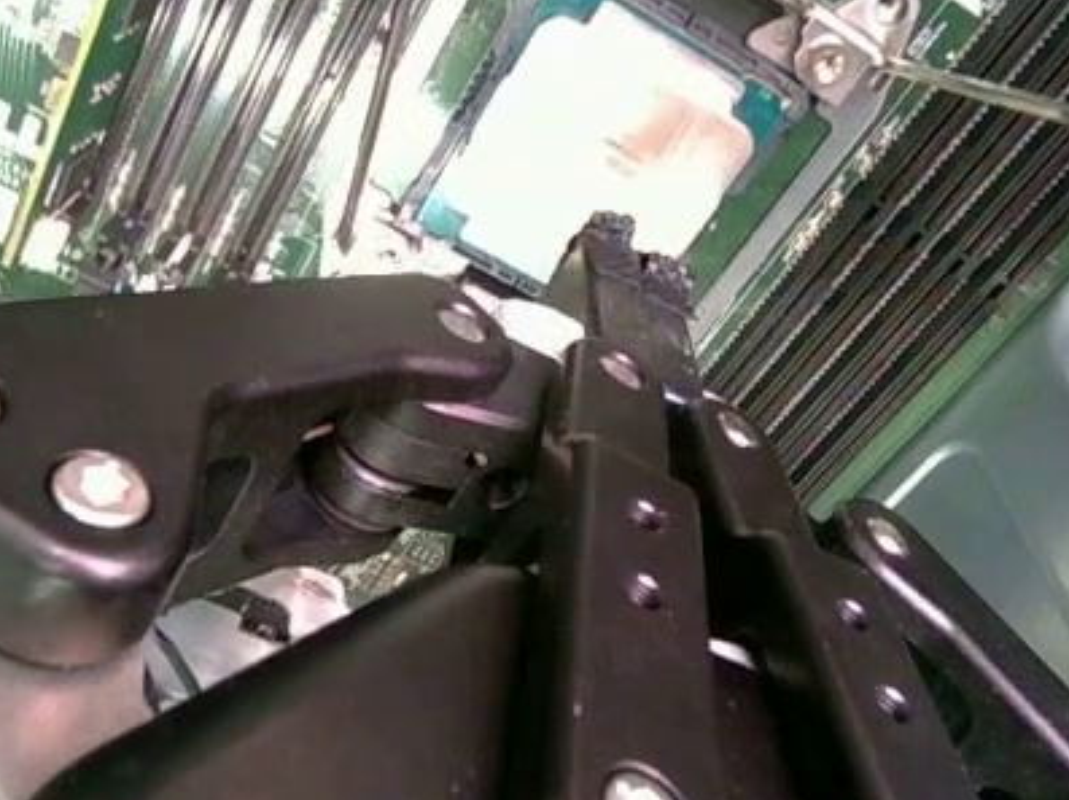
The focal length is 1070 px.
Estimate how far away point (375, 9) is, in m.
0.177
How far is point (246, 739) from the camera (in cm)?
6.2
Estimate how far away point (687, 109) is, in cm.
17.9
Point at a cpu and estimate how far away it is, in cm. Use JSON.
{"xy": [588, 127], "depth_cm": 18.1}
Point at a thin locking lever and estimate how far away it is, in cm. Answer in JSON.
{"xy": [1043, 111], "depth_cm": 13.9}
